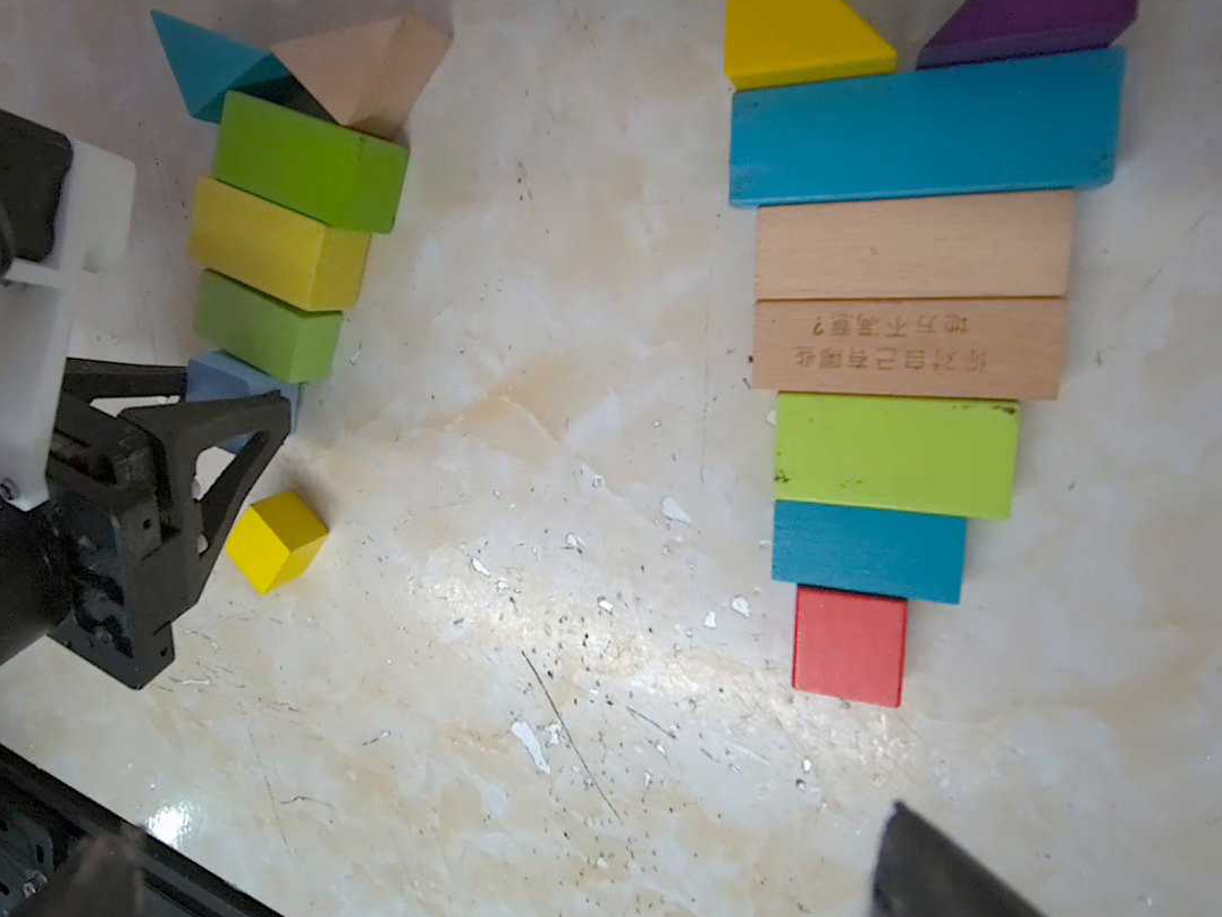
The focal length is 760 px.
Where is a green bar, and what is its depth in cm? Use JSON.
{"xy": [894, 454], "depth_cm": 21.3}
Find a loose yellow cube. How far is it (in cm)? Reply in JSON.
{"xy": [276, 541], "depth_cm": 29.9}
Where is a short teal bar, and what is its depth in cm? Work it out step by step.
Location: (867, 549)
Edges: (863, 593), (873, 509)
Size in pixels = sqrt((873 - 863)**2 + (593 - 509)**2) = 85 px
Physical size ~ 2.3 cm
Depth = focal length * physical size / size in pixels = 760 * 2.3 / 85 = 20.6 cm
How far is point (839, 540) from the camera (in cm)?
22.4
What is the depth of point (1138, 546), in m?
0.205
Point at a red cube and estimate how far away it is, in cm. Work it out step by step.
Location: (849, 644)
Edges: (842, 698), (856, 594)
Size in pixels = sqrt((856 - 842)**2 + (698 - 594)**2) = 105 px
Physical size ~ 3.0 cm
Depth = focal length * physical size / size in pixels = 760 * 3.0 / 105 = 21.7 cm
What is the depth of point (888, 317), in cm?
20.8
